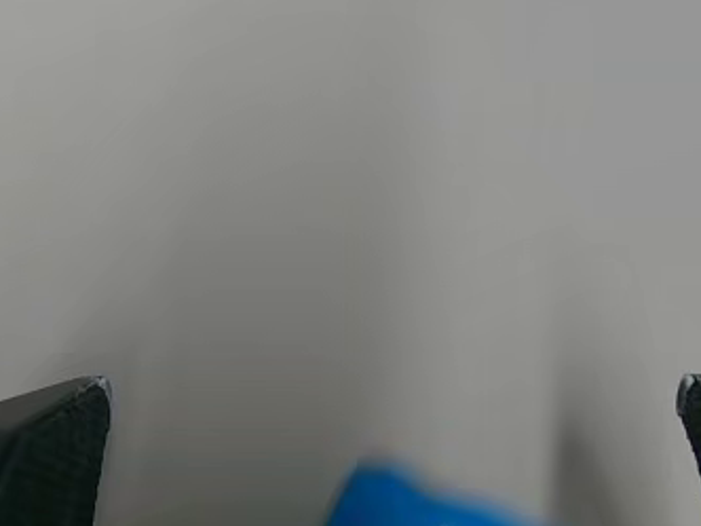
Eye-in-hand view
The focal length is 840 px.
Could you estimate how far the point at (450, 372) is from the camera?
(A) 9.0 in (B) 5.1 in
(B)
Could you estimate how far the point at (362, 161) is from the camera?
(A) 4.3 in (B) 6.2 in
(B)
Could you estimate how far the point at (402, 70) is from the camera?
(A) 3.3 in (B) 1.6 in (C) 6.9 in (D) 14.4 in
(C)
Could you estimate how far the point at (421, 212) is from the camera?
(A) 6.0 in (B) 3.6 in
(A)
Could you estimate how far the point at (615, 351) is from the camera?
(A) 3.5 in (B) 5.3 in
(B)
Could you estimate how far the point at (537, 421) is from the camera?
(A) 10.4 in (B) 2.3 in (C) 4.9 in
(C)
